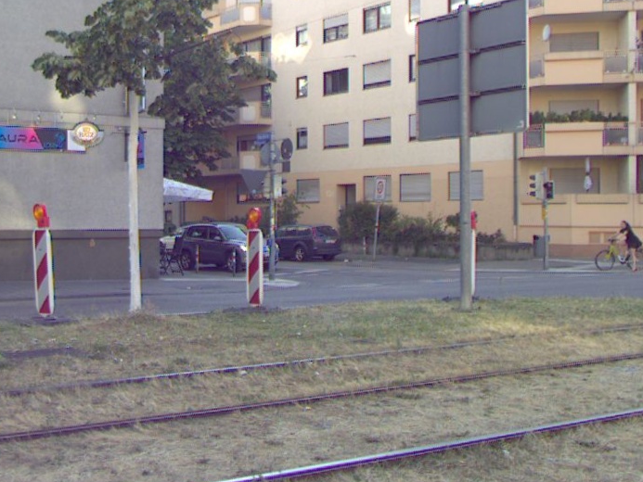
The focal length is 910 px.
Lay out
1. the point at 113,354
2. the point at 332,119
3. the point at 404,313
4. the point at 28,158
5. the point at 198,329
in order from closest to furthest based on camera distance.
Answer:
the point at 113,354 → the point at 198,329 → the point at 404,313 → the point at 28,158 → the point at 332,119

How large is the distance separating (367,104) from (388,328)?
3730 centimetres

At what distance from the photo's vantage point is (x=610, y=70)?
127ft

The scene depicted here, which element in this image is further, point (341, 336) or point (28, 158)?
point (28, 158)

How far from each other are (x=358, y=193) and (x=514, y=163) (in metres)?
7.39

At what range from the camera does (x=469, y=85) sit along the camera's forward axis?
544 inches

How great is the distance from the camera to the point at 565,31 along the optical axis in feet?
135

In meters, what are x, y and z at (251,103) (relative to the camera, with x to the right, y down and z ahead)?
(-4.11, -7.66, 52.63)

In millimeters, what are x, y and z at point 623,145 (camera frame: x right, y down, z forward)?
(11702, -3696, 38956)

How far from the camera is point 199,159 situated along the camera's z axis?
55533 mm

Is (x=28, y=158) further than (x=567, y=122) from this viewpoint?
No

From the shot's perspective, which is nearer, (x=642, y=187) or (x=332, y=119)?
(x=642, y=187)

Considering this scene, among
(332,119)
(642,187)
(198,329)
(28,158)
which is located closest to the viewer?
(198,329)

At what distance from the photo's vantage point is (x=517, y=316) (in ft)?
40.2

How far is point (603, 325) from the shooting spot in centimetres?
1189

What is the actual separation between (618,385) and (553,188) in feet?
105

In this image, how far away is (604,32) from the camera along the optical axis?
40.9 m

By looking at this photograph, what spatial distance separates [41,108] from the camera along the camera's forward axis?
68.4 ft

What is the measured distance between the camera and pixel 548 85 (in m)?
41.2

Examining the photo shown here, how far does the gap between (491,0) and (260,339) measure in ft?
21.2

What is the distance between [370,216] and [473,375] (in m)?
29.1

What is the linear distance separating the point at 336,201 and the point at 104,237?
76.5 feet

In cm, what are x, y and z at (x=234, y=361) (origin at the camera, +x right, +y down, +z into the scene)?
(-82, 107, 850)
